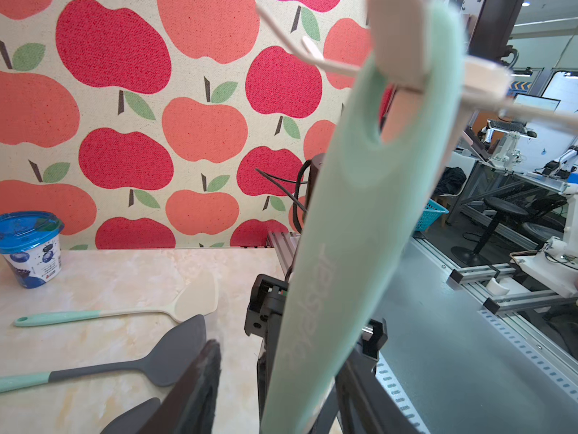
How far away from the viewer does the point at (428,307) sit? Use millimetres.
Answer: About 617 millimetres
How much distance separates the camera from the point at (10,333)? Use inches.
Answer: About 14.2 inches
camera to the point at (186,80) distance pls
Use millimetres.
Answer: About 490 millimetres
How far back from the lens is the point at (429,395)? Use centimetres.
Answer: About 43.0 centimetres
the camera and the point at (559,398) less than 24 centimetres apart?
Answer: No
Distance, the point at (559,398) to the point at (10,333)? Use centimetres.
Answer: About 95.6 centimetres
